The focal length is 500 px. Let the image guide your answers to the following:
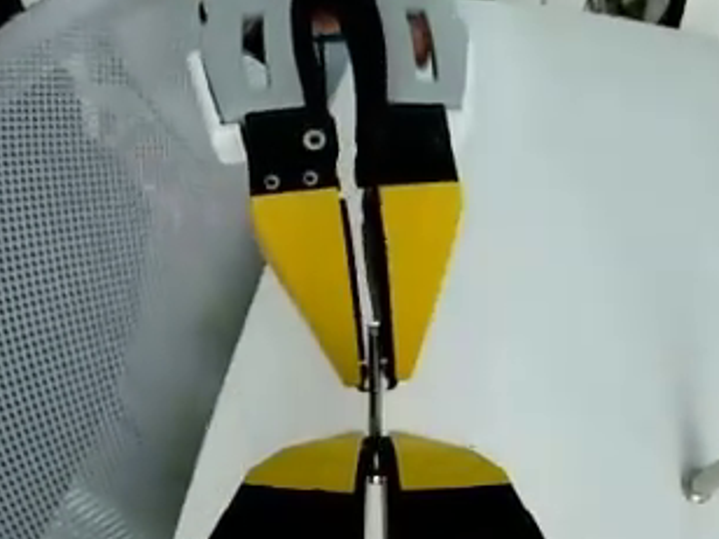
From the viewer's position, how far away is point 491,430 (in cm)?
20.2

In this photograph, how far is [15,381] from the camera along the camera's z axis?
0.594 feet

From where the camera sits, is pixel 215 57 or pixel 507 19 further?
pixel 507 19

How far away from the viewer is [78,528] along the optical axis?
0.216 m

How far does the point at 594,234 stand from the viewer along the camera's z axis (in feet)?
0.871

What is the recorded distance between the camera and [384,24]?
0.399ft

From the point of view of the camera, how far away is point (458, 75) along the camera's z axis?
121 millimetres

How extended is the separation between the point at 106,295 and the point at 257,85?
167 millimetres

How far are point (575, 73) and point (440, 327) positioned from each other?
0.283m

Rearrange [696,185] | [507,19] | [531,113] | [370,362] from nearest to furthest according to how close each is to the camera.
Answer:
[370,362] → [696,185] → [531,113] → [507,19]

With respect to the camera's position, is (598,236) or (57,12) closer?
(57,12)

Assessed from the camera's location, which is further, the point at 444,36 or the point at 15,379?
the point at 15,379

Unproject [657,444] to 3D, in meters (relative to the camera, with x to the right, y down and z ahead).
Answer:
(0.135, 0.084, 0.188)

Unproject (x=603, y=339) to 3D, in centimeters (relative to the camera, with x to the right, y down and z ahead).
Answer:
(12.1, 3.7, 22.5)

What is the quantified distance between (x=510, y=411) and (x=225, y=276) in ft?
0.617

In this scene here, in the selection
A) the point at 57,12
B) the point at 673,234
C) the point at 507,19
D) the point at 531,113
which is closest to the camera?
the point at 57,12

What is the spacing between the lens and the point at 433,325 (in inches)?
9.31

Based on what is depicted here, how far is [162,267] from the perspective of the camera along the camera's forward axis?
265mm

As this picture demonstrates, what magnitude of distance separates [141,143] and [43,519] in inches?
8.30

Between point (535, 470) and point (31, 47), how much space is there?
11.31 inches

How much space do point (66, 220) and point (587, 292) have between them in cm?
26.2

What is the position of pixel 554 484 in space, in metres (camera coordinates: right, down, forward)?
(0.082, 0.092, 0.184)

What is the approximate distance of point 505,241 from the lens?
0.267m
